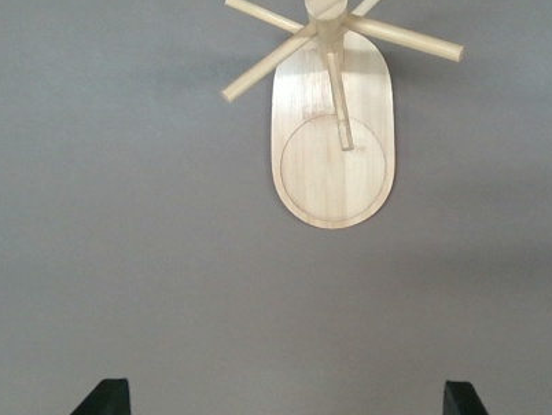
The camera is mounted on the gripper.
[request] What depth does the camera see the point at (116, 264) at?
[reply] 652 millimeters
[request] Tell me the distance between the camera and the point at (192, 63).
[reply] 606 millimeters
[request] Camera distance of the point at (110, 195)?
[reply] 639 millimeters
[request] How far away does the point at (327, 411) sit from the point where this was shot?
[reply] 651 millimeters
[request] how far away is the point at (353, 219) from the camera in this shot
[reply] 604 millimeters
